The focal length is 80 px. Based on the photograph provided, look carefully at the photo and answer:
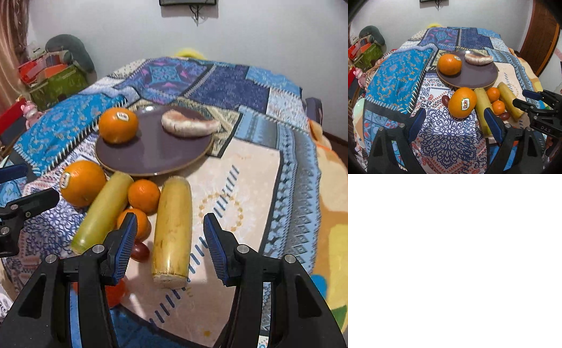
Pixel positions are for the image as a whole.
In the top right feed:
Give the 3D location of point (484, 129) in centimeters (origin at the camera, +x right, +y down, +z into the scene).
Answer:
(5.4, 7.9, 12.9)

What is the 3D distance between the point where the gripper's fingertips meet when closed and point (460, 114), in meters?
0.018

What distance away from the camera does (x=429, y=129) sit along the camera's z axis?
142 mm

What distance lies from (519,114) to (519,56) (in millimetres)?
2304

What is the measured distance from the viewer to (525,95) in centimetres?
14.6

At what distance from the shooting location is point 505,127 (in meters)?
0.066

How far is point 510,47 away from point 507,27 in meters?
0.592

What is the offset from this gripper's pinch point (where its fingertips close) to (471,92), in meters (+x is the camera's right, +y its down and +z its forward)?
(0.031, -0.023, 0.017)

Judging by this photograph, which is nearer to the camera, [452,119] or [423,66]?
[452,119]

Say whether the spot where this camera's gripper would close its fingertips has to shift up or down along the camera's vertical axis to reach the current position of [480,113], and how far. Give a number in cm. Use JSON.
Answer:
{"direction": "down", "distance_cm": 1.9}

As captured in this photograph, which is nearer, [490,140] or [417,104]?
[490,140]

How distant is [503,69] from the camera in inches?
10.70

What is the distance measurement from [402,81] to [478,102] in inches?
8.20

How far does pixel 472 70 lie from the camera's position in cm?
25.9

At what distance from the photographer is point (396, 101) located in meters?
0.174

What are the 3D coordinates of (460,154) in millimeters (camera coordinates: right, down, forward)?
(10, 125, 113)

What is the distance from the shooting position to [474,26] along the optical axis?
1093 millimetres

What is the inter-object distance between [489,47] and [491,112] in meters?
0.428

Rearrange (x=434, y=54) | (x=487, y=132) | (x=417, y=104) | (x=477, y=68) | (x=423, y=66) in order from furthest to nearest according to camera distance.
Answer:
1. (x=434, y=54)
2. (x=477, y=68)
3. (x=423, y=66)
4. (x=417, y=104)
5. (x=487, y=132)

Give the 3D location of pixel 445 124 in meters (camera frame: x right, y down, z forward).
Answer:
(-0.020, 0.077, 0.154)

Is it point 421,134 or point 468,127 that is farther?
point 468,127

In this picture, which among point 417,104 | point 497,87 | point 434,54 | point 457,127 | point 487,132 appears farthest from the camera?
point 434,54

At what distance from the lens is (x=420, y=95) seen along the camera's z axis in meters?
0.197

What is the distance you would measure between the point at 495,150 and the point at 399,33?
1.551 m

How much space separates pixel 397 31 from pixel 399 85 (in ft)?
4.252

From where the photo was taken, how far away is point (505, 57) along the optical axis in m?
0.337

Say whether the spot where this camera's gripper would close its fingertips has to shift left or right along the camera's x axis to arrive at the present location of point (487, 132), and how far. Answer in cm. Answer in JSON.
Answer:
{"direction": "right", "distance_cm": 5.9}
